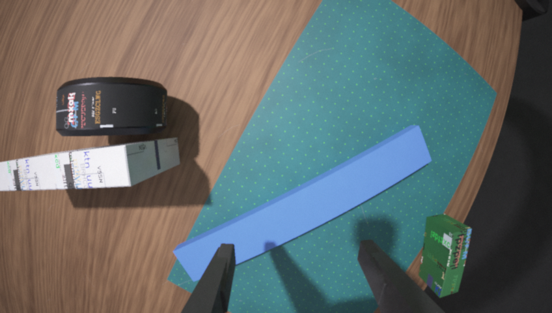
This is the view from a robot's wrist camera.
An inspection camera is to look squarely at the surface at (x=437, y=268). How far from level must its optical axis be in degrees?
0
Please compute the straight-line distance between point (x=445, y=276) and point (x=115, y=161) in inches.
10.4
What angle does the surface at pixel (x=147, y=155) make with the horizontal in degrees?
90
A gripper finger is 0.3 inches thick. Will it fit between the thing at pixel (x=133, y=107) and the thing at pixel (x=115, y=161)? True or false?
False.
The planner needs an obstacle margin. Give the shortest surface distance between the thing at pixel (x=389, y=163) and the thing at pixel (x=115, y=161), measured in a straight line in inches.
2.4
